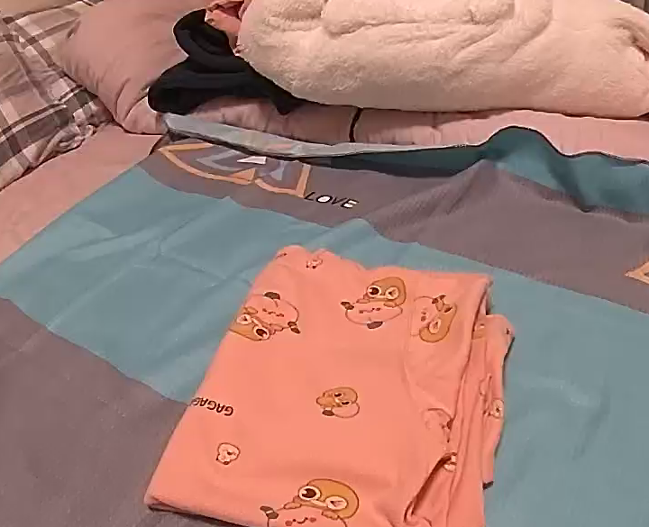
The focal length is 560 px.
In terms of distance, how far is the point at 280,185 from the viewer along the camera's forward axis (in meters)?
0.628

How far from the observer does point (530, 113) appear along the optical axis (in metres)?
0.587

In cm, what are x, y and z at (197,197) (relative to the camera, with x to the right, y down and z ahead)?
(-14.1, -7.7, 61.4)

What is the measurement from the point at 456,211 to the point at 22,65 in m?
0.777

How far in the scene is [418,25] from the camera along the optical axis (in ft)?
1.838

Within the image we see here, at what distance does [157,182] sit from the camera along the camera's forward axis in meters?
0.650

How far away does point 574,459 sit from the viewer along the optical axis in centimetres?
28.2

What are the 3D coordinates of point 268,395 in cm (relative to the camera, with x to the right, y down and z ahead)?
(-3.3, 7.5, 31.2)

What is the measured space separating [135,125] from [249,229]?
1.436 ft

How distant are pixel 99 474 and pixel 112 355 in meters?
0.115

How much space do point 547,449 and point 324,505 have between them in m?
0.137

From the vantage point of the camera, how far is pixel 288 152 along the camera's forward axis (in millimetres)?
687

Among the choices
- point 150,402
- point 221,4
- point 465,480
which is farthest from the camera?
point 221,4

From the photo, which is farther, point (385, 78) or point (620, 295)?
point (385, 78)

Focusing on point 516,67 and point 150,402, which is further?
point 516,67

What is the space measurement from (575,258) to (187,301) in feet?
1.110

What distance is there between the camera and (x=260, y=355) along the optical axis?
0.337 meters

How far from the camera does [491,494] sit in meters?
0.269

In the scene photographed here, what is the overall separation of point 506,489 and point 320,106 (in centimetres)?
56.0

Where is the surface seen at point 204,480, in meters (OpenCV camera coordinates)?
(-0.065, 0.114, 0.274)

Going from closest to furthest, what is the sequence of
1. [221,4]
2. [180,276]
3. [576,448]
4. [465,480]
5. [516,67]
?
[465,480] < [576,448] < [180,276] < [516,67] < [221,4]

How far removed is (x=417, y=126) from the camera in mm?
635

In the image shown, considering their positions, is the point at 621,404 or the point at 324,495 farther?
the point at 621,404
